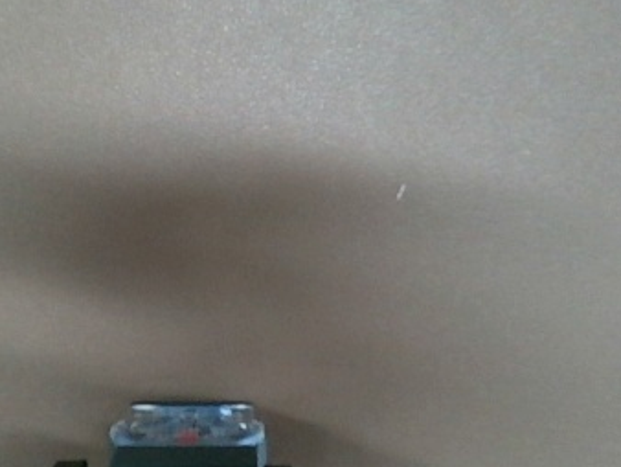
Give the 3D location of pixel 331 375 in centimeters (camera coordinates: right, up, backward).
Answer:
(0.5, -3.7, -18.4)

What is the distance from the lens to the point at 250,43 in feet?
0.559

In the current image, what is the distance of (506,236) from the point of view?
0.182m

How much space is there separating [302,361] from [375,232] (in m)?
0.038

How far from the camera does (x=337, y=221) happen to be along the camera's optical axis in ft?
0.584

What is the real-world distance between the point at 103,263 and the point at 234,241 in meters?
0.034

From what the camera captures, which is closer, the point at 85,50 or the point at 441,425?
the point at 85,50

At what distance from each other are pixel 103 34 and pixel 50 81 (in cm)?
1.8

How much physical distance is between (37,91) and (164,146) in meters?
0.034

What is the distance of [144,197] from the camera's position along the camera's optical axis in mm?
174

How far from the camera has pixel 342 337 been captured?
0.599 ft

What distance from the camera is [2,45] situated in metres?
0.166

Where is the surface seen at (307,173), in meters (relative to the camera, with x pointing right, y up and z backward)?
(-0.001, 0.015, -0.176)

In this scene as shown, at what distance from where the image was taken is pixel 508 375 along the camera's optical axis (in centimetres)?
18.7

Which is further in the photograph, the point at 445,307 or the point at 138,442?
the point at 445,307

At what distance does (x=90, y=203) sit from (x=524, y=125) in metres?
0.107

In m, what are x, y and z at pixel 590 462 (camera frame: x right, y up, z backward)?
(0.072, -0.059, -0.192)

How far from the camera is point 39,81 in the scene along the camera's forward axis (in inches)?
6.61

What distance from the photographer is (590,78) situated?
17.7 centimetres

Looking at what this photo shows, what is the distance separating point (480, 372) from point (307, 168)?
0.068 metres
